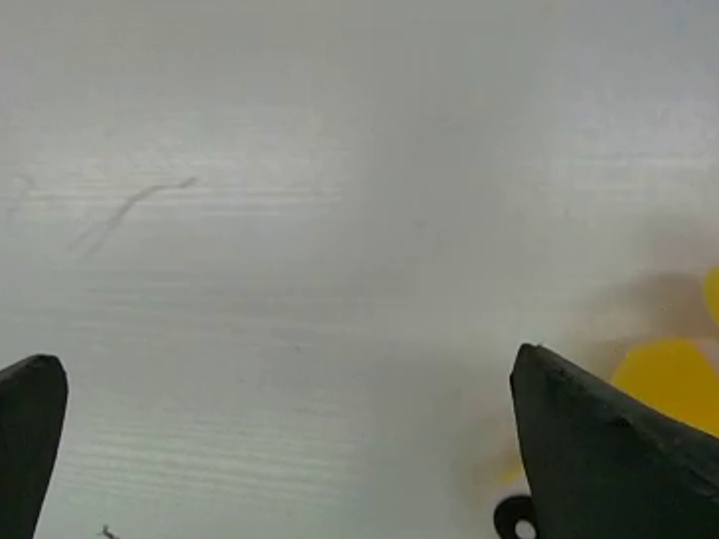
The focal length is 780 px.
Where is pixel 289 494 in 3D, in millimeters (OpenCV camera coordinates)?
(-29, 92, 317)

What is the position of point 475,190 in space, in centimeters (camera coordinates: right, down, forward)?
(4.4, -3.0, 30.3)

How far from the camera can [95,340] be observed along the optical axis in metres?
0.325

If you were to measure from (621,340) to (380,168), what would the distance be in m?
0.112

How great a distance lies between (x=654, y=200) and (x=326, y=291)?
0.128 meters

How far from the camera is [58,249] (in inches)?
12.83

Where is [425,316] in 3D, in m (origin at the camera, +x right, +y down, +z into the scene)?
(0.025, 0.018, 0.307)

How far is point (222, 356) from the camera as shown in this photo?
318 mm

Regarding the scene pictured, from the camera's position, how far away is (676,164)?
29.3 centimetres

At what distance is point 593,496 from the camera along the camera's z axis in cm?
11.0

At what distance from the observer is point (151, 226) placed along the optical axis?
32.0 centimetres

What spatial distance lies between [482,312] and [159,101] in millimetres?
156

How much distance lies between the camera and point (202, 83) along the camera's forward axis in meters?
0.315

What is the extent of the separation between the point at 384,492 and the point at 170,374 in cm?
10.0

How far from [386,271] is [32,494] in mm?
195

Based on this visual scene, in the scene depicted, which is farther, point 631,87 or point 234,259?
point 234,259

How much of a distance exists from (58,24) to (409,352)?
0.658ft

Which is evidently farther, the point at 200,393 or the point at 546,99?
the point at 200,393

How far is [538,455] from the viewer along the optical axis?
0.449ft

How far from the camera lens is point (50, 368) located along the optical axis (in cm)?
14.1
